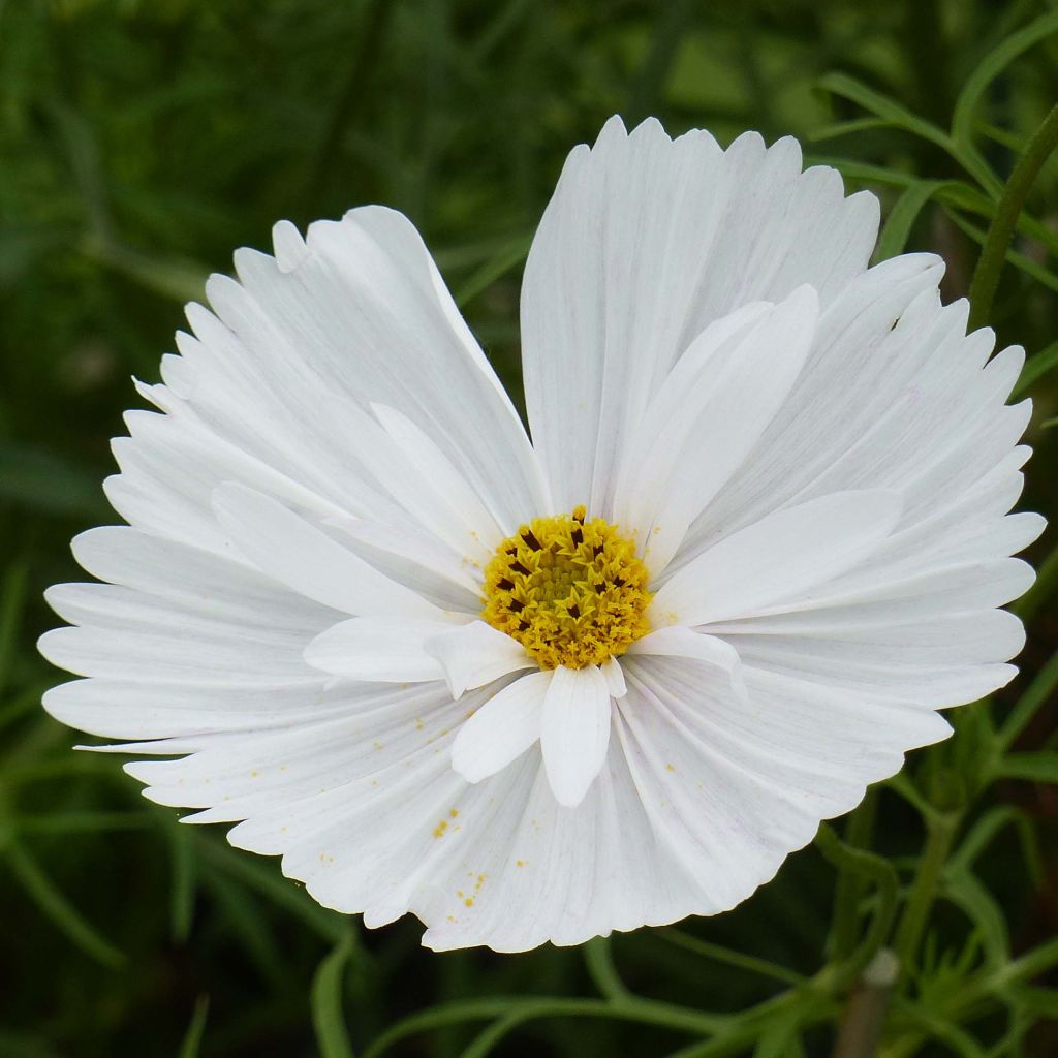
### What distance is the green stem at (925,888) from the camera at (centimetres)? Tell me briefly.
The depth is 17.8 cm.

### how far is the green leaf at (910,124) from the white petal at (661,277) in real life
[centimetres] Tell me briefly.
Roughly 3.1 cm.

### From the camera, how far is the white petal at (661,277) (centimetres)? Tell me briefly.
It's about 15.9 cm away.

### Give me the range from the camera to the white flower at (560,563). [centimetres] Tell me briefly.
It's about 16.7 cm away.

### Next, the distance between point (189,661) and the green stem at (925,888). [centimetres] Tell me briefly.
6.0 cm

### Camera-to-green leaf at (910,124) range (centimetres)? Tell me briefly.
Looks like 17.8 cm.

